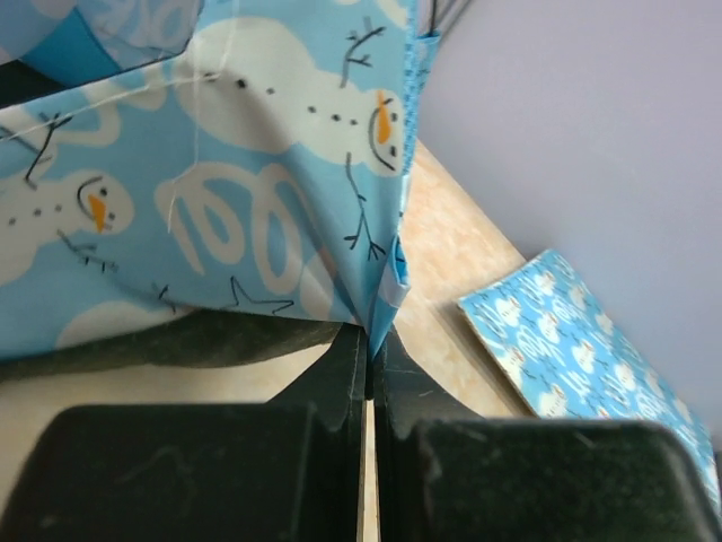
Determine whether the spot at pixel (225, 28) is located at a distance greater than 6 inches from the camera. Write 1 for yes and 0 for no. 0
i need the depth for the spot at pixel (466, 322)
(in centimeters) 44.1 centimeters or so.
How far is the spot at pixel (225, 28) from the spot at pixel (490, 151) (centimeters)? Estimated: 63.2 centimeters.
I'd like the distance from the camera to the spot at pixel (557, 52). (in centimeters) The spot at pixel (557, 52) sits about 60.8 centimeters away.
